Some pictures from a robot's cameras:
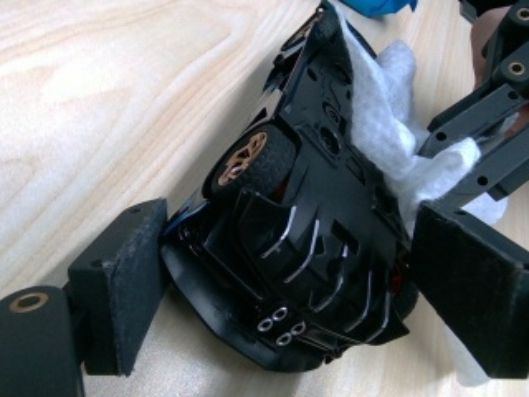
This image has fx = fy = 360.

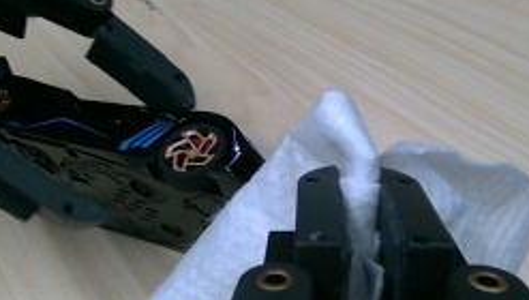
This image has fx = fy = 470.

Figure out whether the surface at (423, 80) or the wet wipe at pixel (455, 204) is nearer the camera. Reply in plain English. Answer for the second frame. Closer: the wet wipe at pixel (455, 204)
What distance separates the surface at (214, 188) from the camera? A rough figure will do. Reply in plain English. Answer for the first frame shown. About 77 mm.
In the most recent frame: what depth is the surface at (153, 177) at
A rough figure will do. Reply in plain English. Around 150 mm.
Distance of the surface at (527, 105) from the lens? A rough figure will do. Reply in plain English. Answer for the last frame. Approximately 216 mm.
